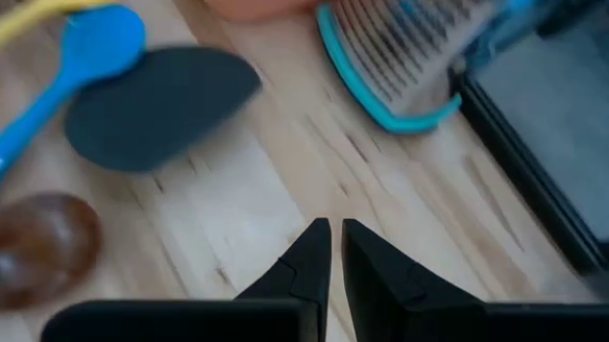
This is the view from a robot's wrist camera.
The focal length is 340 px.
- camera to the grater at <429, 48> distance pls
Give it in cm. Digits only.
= 24.7
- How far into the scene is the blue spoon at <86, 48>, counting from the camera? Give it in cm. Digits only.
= 23.2
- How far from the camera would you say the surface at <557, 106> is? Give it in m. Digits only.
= 2.004
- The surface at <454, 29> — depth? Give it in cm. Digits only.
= 22.8
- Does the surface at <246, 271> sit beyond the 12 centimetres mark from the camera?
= yes
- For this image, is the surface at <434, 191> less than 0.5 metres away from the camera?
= yes
